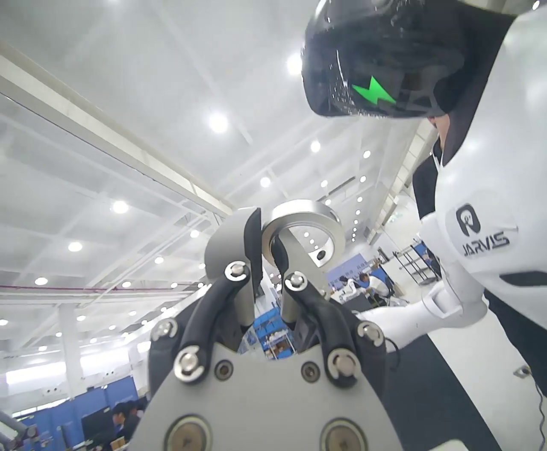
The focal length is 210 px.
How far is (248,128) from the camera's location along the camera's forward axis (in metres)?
5.496

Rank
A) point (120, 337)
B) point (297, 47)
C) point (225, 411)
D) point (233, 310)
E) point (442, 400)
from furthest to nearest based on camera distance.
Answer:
point (120, 337)
point (297, 47)
point (442, 400)
point (233, 310)
point (225, 411)

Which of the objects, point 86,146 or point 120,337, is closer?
point 86,146

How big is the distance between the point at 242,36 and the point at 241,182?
3.685 m

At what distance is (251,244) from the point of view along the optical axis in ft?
0.356

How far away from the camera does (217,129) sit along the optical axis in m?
5.198

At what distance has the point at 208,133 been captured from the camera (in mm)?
5210

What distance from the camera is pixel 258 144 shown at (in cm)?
599.2

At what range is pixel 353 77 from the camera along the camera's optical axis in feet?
0.899

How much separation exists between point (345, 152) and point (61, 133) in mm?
8099

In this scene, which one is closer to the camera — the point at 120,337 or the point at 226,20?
the point at 226,20

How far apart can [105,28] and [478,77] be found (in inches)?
210.64

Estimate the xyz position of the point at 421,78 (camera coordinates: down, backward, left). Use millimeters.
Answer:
(-192, -243, -197)

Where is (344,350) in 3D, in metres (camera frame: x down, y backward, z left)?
(0.038, -0.062, -0.024)

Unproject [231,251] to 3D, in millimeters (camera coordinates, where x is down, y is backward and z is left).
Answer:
(11, -100, 17)

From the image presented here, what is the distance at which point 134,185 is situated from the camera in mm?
5110

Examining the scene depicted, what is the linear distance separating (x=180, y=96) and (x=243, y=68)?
1515 millimetres

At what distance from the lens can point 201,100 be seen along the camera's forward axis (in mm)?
4604

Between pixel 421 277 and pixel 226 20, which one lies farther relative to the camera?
pixel 421 277

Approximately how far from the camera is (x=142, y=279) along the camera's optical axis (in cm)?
744.1

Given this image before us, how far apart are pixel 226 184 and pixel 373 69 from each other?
6615 millimetres

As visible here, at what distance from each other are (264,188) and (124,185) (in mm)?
4250

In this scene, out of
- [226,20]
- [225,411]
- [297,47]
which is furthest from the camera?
[297,47]
